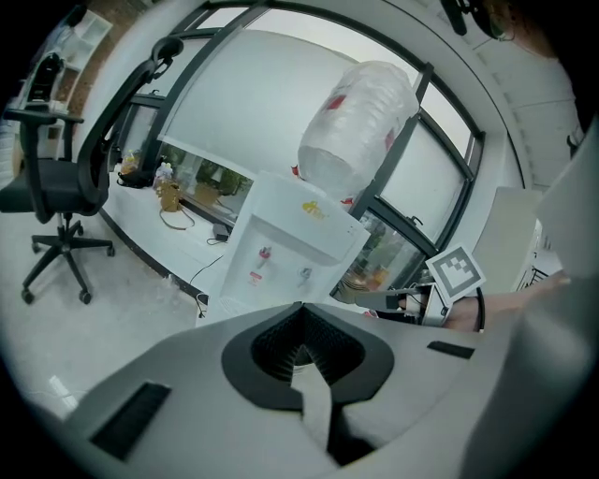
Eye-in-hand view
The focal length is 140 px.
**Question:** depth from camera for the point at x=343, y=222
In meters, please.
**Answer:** ~0.313 m.

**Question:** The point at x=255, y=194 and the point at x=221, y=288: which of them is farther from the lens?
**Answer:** The point at x=221, y=288.

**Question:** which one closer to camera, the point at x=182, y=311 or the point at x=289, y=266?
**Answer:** The point at x=289, y=266.

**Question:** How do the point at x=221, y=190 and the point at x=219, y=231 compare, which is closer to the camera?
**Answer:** The point at x=219, y=231.

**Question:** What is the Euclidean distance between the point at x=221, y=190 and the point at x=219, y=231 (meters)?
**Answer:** ~0.377 m.

